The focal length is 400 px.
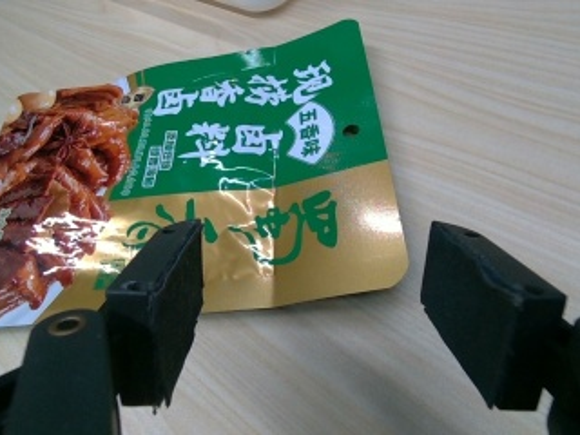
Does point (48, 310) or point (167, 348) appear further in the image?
point (48, 310)

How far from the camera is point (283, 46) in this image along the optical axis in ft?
0.759

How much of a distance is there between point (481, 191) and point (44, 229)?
204 millimetres

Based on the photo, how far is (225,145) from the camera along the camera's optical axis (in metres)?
0.197

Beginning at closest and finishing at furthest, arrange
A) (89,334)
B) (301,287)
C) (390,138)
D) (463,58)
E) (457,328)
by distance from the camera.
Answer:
1. (89,334)
2. (457,328)
3. (301,287)
4. (390,138)
5. (463,58)

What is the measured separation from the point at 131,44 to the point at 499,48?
0.242m

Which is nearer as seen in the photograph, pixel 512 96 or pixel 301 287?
pixel 301 287

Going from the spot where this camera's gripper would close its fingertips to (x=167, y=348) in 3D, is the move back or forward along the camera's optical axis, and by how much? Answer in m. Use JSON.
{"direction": "back", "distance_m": 0.041}

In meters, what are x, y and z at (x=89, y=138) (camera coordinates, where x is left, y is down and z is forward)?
(0.114, -0.045, 0.218)

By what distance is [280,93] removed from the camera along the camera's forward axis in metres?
0.212

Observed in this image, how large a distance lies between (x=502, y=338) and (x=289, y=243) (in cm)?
10.2

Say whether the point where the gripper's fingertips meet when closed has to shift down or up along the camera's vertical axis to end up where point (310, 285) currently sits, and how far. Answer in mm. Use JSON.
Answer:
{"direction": "down", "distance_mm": 20}

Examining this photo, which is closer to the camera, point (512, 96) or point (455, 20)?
point (512, 96)

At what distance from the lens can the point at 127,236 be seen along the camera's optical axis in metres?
0.178

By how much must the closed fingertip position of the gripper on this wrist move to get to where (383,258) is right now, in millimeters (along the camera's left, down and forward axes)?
(-30, 9, 36)

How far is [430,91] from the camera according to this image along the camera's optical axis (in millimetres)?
209

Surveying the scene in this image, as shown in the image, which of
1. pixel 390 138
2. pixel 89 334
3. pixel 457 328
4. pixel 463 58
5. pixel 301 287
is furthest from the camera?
pixel 463 58

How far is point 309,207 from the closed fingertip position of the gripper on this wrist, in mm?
58

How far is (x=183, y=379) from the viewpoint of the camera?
150 mm

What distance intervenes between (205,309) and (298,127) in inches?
3.83

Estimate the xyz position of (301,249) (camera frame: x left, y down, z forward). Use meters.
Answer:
(-0.005, 0.013, 0.160)

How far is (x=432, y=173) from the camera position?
0.598 feet

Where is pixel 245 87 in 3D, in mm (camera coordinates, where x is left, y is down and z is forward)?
(25, -72, 219)

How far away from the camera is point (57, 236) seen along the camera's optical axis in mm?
185

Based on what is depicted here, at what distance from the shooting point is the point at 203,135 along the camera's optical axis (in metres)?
0.203

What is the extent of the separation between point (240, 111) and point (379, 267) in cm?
11.4
